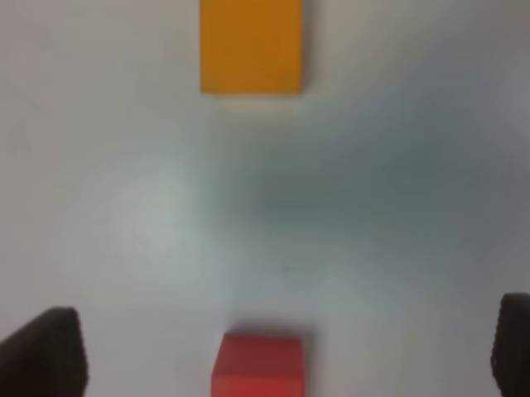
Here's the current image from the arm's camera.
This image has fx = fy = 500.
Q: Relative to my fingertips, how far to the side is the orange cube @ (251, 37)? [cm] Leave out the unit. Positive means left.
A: 0.9
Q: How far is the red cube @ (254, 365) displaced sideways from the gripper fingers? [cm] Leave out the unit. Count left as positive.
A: 0.8
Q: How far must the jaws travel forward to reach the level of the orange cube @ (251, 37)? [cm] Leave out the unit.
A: 9.9
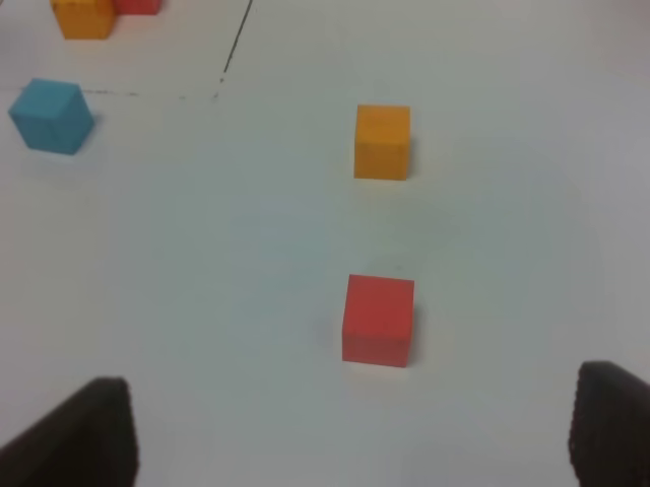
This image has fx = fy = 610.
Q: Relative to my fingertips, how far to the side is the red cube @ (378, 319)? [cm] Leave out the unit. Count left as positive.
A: -2.6
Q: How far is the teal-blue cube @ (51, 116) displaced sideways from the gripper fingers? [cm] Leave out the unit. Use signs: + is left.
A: 19.1
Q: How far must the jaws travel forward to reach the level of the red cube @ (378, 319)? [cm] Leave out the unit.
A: 19.3
